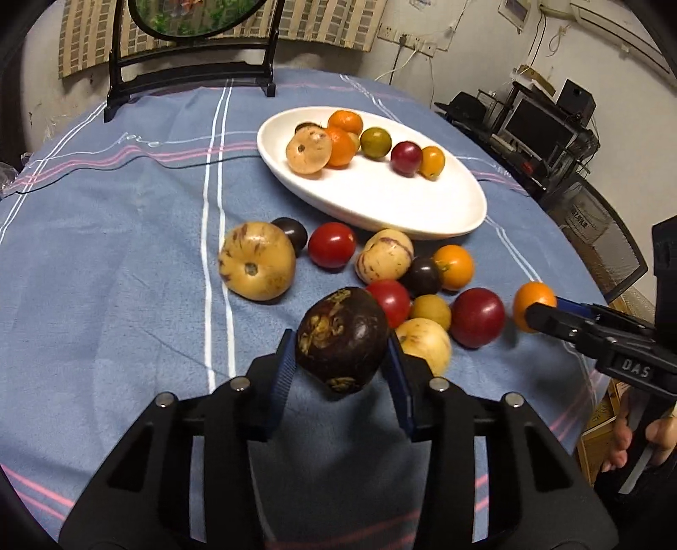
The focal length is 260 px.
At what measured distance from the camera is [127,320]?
11.6 centimetres

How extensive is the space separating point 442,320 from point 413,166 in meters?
0.193

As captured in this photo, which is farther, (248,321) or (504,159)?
(504,159)

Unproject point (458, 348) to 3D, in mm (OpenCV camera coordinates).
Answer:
(83, 55, 162)

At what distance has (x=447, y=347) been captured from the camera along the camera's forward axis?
0.127 m

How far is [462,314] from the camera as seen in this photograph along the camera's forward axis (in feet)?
0.491

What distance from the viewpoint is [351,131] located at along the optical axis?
286 mm

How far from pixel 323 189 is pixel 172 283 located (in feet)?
0.491

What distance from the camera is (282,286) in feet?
0.475

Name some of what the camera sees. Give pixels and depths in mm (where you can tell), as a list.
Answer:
- dark purple fruit (342, 338): 101 mm
- blue striped cloth (127, 253): 143 mm
- black cable (188, 166)
- white oval plate (380, 202): 239 mm
- monitor (537, 122): 973 mm

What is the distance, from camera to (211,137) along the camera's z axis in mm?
262

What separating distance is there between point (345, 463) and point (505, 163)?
1.212m

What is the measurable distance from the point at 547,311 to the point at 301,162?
0.746 feet

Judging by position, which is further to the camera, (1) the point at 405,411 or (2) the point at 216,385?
(2) the point at 216,385

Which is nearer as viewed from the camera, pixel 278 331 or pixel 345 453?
pixel 345 453

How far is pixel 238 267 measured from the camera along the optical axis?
13.6 cm

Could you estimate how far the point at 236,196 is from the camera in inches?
8.21

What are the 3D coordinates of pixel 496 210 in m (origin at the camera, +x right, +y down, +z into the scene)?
(0.215, -0.080, 0.303)
